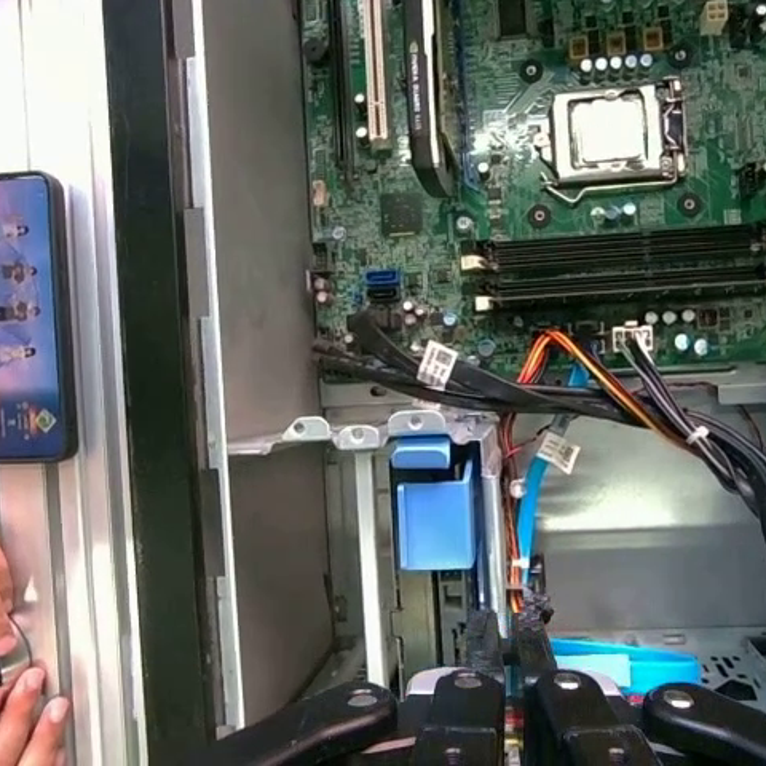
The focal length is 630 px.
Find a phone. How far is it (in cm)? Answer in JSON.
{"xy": [15, 374], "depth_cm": 36.1}
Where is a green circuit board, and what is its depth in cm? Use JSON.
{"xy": [377, 219], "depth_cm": 33.2}
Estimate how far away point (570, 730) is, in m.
0.096
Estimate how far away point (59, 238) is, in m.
0.360
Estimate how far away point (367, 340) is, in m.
0.284
